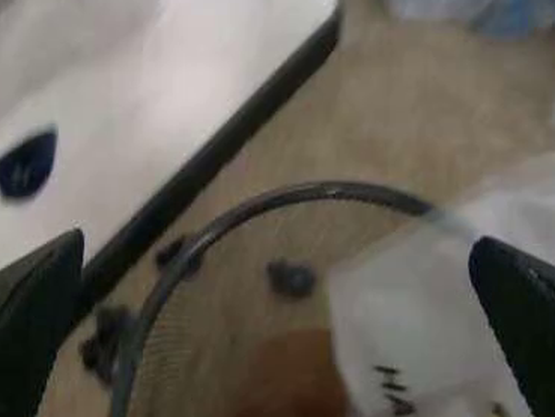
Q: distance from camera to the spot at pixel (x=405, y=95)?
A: 73.6 cm
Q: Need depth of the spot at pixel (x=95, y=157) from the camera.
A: 46.2 cm
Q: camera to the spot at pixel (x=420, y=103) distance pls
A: 72.7 cm
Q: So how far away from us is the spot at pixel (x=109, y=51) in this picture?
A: 42.5 cm
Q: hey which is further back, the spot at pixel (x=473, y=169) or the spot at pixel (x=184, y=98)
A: The spot at pixel (x=473, y=169)
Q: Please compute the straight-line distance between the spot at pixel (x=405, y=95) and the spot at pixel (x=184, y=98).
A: 34.9 cm
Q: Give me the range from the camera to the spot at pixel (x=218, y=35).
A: 54.8 cm
